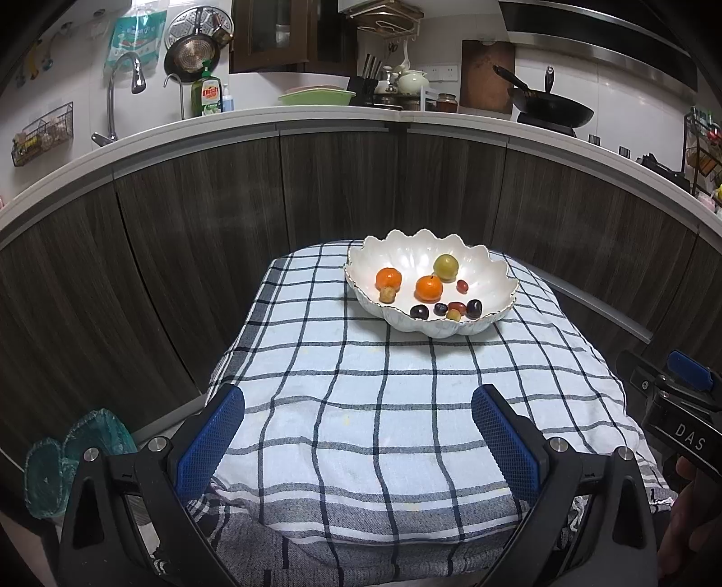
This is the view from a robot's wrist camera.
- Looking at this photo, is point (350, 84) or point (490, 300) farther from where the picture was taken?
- Point (350, 84)
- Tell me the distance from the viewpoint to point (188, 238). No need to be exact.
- About 53 cm
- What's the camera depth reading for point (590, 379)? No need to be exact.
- About 29 cm
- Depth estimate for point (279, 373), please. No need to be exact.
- About 33 cm
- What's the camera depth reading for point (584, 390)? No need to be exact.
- About 28 cm
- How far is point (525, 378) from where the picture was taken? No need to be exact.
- About 32 cm
